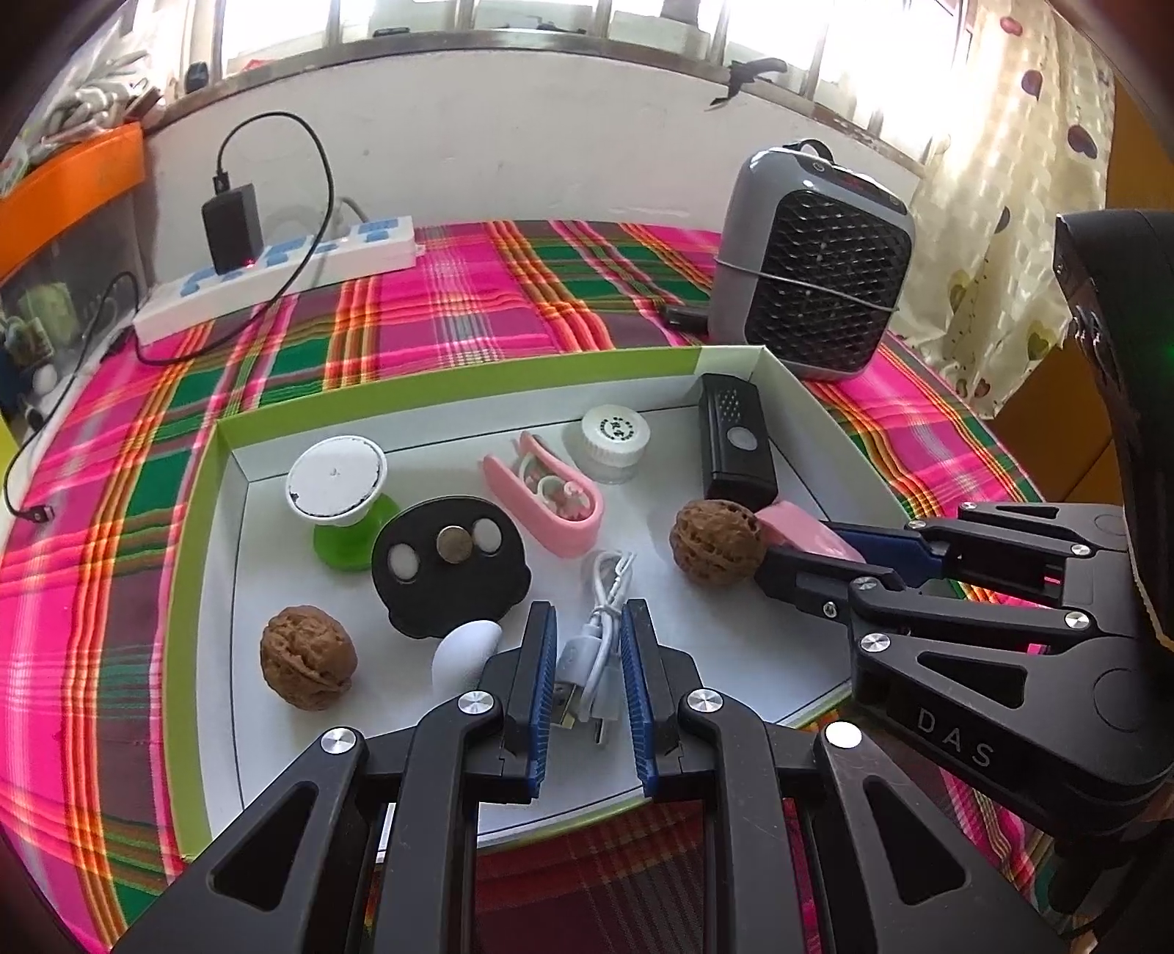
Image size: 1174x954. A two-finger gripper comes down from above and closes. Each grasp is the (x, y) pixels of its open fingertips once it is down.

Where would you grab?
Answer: [[244, 650], [404, 681]]

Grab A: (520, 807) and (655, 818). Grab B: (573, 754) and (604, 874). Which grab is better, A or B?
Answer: B

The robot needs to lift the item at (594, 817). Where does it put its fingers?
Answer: [[540, 776], [575, 867]]

